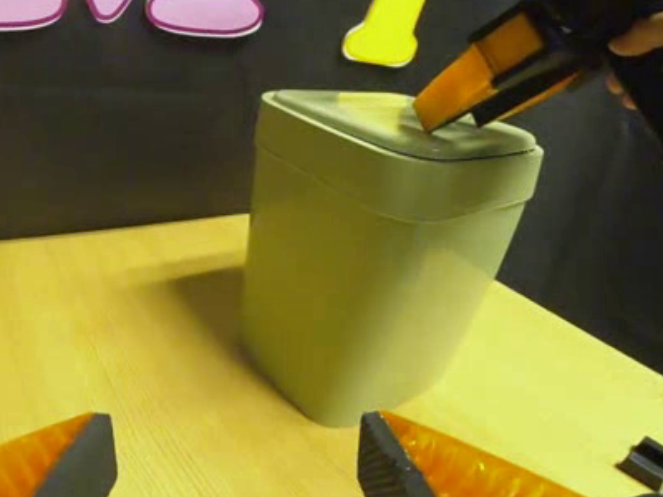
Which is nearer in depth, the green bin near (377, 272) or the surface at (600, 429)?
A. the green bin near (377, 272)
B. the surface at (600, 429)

A

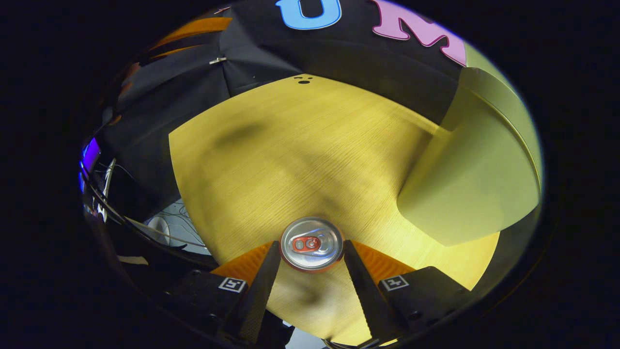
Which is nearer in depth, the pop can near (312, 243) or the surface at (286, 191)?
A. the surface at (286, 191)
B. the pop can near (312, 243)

B

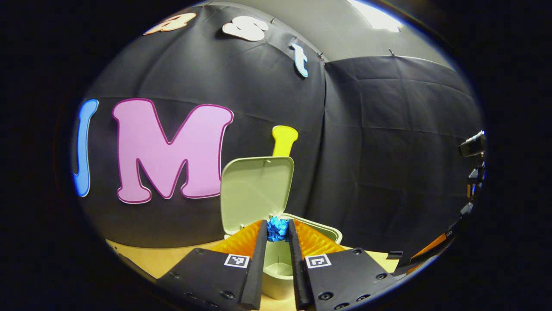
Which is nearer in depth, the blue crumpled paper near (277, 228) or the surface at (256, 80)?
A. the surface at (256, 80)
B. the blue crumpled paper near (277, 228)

B

